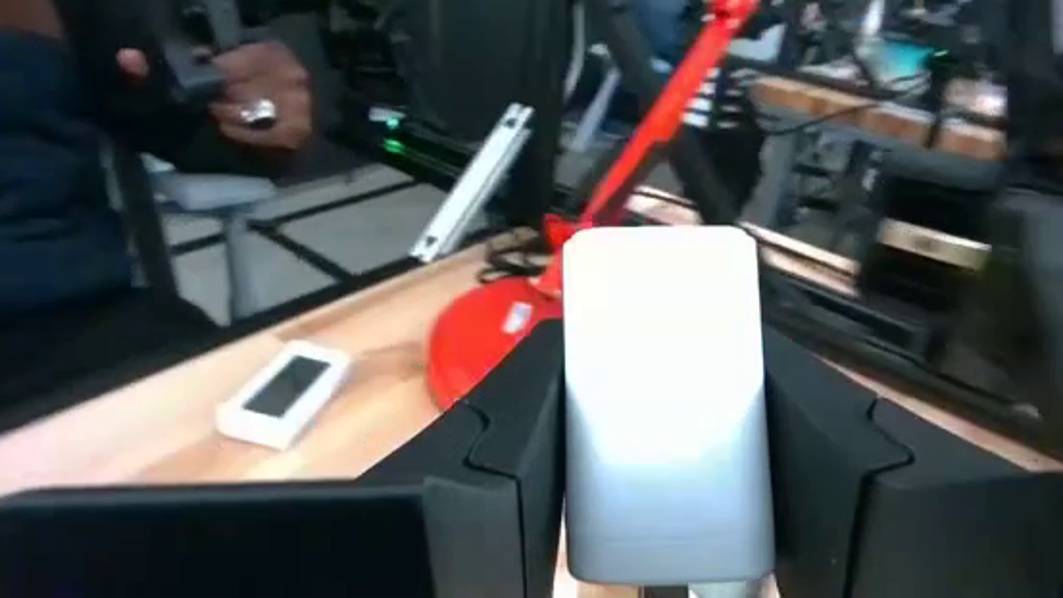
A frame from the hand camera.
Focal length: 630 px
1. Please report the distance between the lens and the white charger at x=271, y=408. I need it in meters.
0.305 m from the camera.
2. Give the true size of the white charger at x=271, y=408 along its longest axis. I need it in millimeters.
Roughly 63 mm at its longest.
